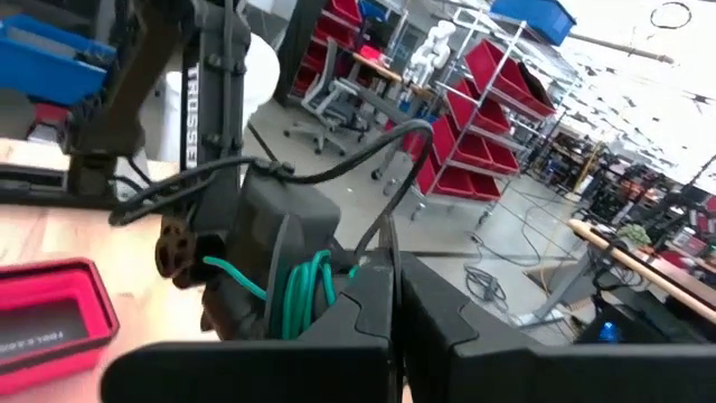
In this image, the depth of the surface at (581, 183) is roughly 17 ft.
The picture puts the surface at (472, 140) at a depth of 10 ft.
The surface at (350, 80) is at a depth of 13 ft.
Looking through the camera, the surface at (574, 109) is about 16 ft away.
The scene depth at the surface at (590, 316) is 9 ft.
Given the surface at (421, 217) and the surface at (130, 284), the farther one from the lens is the surface at (421, 217).
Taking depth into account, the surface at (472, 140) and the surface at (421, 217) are 3 ft apart.
